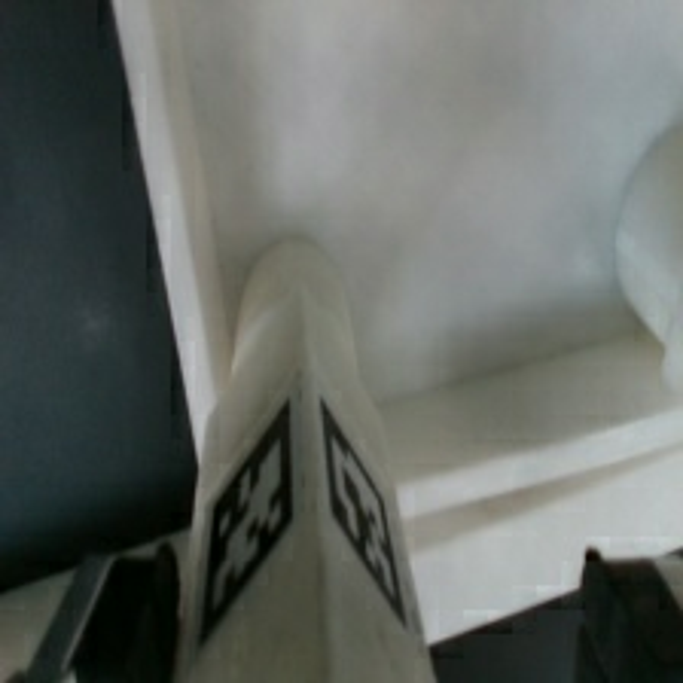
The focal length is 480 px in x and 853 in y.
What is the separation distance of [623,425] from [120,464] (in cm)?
14.9

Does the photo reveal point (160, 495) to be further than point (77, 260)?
Yes

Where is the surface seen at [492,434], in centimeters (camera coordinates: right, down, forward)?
(4.2, 1.6, 14.0)

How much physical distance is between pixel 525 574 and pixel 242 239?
3.83 inches

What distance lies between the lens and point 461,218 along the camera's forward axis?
0.14 m

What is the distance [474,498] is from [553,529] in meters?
0.02

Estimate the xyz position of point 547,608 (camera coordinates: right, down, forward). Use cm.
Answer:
(7.7, 5.8, 18.4)

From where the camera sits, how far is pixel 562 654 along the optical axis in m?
0.19

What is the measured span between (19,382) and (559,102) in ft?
0.53

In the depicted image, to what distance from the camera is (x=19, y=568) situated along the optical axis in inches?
6.14

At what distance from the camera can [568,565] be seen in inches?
5.55

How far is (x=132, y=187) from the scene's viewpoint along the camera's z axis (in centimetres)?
12.9

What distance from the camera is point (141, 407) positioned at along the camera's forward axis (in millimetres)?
146

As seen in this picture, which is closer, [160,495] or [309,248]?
[309,248]

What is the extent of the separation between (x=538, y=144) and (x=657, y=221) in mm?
34

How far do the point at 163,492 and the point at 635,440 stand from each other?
142mm

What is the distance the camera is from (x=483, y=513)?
138 mm

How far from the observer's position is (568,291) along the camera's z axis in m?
0.15

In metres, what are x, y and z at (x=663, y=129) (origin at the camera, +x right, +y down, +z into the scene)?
(0.091, -0.033, 0.139)

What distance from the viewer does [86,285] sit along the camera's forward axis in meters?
0.14
